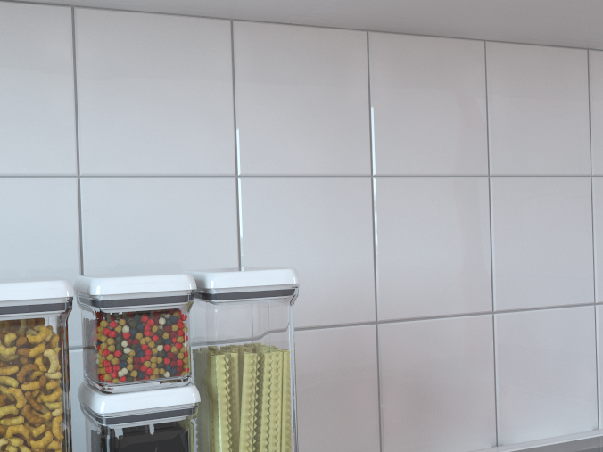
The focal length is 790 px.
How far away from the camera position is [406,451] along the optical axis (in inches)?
40.5

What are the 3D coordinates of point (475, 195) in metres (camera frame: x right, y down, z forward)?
(0.23, -0.04, 1.09)

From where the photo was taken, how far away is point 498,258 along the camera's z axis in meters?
1.11

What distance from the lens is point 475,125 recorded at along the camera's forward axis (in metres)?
1.09

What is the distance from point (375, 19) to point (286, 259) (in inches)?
12.2

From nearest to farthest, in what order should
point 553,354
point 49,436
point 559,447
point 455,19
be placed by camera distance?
point 49,436 → point 455,19 → point 559,447 → point 553,354

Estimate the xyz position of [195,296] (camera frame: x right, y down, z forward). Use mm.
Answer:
(-97, 65, 720)

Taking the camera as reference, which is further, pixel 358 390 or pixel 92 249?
pixel 358 390

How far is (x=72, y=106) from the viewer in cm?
84

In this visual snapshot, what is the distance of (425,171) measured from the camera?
3.46 ft

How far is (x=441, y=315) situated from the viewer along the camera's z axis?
3.48 ft

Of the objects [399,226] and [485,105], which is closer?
[399,226]

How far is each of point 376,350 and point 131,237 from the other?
352mm

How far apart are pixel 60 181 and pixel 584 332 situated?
777 mm

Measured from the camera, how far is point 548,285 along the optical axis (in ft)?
3.76

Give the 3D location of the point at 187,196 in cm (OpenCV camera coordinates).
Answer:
(-13, -3, 90)

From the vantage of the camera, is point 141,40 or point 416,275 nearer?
point 141,40

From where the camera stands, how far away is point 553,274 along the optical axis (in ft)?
3.78

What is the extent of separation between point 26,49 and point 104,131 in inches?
4.6

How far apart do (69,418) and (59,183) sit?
30 centimetres

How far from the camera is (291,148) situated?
965 mm

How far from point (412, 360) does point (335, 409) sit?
5.0 inches

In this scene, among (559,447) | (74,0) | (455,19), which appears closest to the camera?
(74,0)
